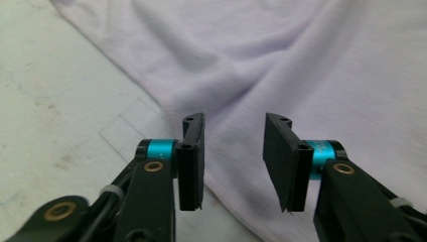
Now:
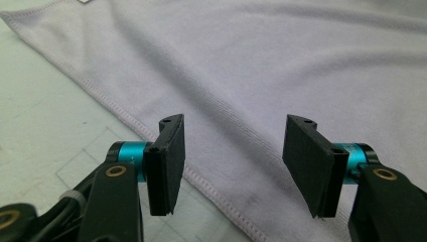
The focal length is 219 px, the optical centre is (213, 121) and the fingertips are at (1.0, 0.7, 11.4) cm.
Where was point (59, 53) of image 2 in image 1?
[89, 26]
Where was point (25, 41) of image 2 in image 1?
[65, 18]
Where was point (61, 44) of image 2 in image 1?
[91, 19]
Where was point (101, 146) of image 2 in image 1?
[134, 113]
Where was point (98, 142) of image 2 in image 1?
[131, 110]
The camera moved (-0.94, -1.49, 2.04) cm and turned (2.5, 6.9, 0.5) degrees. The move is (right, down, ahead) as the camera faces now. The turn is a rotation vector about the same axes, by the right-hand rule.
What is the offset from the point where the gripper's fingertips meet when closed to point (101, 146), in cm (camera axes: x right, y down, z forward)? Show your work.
In image 1: (134, 113)
Lens distortion: small
With the camera's turn undone = (134, 113) rotated by (-2.5, -6.9, -0.5) degrees = (103, 123)
Disparity in y = 123 - 146 = -23 px
Pixels from centre = 123 - 121 = 2 px
Depth = (focal length × move down - pixels from centre × move ahead) / disparity = (219 × (-1.49) - 2 × 2.04) / (-23) = (-326.31 - 4.08) / (-23) = -330.39 / (-23) = 14.4 cm
Right of the camera = (x - centre x) × depth / focal length = (101 - 213) × 14.4 / 219 = -7.4 cm
Down from the camera = (y - centre y) × depth / focal length = (146 - 121) × 14.4 / 219 = 1.6 cm
From the fingertips = (right, down, depth) - fingertips = (-7.4, 1.6, 14.4) - (1.0, 0.7, 11.4) = (-8.4, 0.9, 3.0) cm
Is that point where the fingertips would close? no
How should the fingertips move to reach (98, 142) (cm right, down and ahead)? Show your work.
In image 1: (131, 110)
Lens distortion: small
With the camera's turn undone = (131, 110) rotated by (-2.5, -6.9, -0.5) degrees = (99, 120)
Disparity in y = 120 - 142 = -22 px
Pixels from centre = 120 - 121 = -1 px
Depth = (focal length × move down - pixels from centre × move ahead) / disparity = (219 × (-1.49) - (-1) × 2.04) / (-22) = (-326.31 - (-2.04)) / (-22) = -324.27 / (-22) = 14.7 cm
Right of the camera = (x - centre x) × depth / focal length = (98 - 213) × 14.7 / 219 = -7.7 cm
Down from the camera = (y - centre y) × depth / focal length = (142 - 121) × 14.7 / 219 = 1.4 cm
From the fingertips = (right, down, depth) - fingertips = (-7.7, 1.4, 14.7) - (1.0, 0.7, 11.4) = (-8.7, 0.7, 3.3) cm
Is that point where the fingertips would close? no
